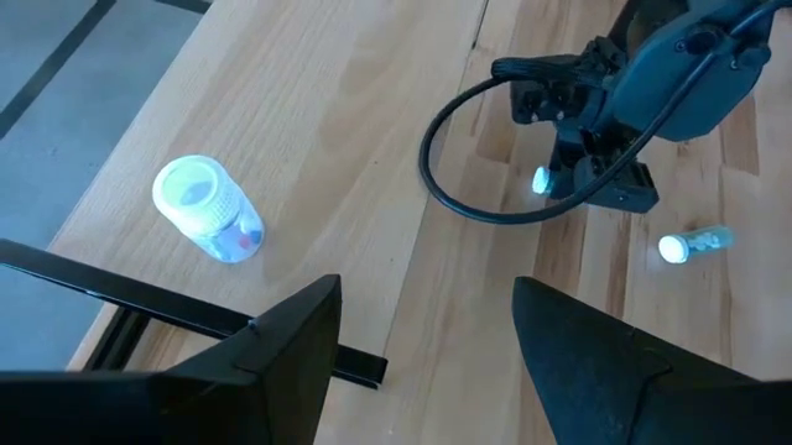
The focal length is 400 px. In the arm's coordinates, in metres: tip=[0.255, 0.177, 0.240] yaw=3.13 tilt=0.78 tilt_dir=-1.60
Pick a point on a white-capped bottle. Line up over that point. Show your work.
White-capped bottle: pixel (204, 209)
Where the gripper would land: (406, 372)
Offset right in the picture ~ -0.089 m
Offset up in the picture ~ 0.046 m
Picture right, in the arm's axes = (cos(yaw), sin(yaw)) = (cos(3.13), sin(3.13)) = (-1.000, 0.012)
Picture up, in the arm's axes = (-sin(yaw), cos(yaw)) = (-0.012, -1.000)
Move = offset right * picture right + offset up * picture up = -0.089 * (-1.000, 0.012) + 0.046 * (-0.012, -1.000) = (0.088, -0.047) m
New position = tip + move = (0.255, 0.177) + (0.088, -0.047) = (0.343, 0.130) m
Length of the move = sqrt(0.088**2 + (-0.047)**2) = 0.100 m
Lined up before moving (within 0.02 m)? 0.100 >= 0.02, so no
